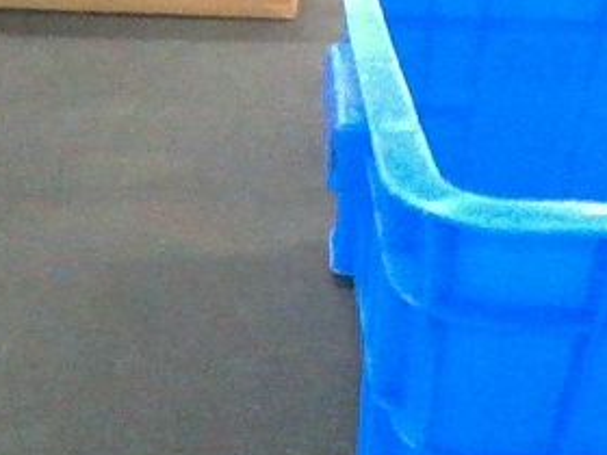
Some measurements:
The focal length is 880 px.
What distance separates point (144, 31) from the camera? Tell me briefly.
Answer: 109.1 cm.
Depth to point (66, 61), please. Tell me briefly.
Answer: It's about 95.7 cm away.
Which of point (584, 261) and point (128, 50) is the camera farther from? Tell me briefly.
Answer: Point (128, 50), I'd say.
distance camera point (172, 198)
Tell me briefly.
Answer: I'd say 63.3 cm.
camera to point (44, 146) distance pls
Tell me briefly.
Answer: 72.5 cm.
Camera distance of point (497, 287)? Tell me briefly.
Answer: It's roughly 21.4 cm from the lens.
